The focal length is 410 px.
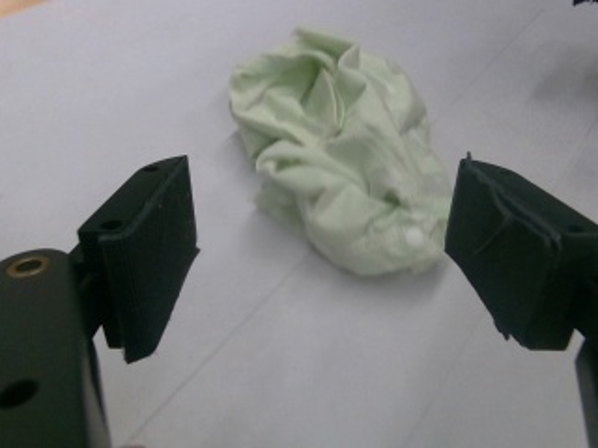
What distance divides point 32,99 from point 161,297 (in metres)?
0.24

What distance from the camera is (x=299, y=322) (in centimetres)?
20.1

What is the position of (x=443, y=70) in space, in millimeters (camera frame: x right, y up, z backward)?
(117, 125, -329)

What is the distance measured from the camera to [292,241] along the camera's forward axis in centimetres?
22.5

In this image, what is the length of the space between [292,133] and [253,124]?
0.92 inches

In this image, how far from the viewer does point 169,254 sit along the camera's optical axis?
0.10m

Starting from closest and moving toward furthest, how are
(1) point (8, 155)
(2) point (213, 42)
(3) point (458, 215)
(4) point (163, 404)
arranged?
(3) point (458, 215)
(4) point (163, 404)
(1) point (8, 155)
(2) point (213, 42)

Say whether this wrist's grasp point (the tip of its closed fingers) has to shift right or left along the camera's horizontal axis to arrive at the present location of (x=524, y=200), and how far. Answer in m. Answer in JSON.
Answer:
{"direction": "right", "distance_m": 0.044}

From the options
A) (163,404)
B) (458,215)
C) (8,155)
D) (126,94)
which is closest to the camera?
(458,215)

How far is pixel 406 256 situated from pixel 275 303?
6.9 centimetres

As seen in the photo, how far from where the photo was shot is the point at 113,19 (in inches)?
12.19

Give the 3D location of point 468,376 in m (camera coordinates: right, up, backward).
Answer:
(0.082, -0.074, -0.197)

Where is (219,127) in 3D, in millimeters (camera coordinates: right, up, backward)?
(-52, 63, -264)

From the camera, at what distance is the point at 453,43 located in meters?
0.35

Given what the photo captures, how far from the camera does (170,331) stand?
0.19 metres

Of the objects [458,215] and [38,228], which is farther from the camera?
[38,228]

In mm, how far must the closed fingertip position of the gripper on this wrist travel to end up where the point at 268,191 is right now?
118

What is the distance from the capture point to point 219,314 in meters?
0.20

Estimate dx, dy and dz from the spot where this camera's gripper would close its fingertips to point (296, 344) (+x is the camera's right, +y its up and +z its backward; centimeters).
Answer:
(-0.5, -6.3, -8.7)

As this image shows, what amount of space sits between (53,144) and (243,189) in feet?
0.39

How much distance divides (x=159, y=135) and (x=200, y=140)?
0.03 metres

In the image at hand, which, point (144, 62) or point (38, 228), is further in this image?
point (144, 62)

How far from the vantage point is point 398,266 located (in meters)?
0.20

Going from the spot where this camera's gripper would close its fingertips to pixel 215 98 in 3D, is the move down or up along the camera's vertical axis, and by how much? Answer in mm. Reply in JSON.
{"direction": "up", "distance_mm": 82}

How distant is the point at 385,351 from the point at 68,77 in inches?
10.52

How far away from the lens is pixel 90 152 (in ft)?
0.79

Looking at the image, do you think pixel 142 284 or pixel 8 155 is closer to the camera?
pixel 142 284
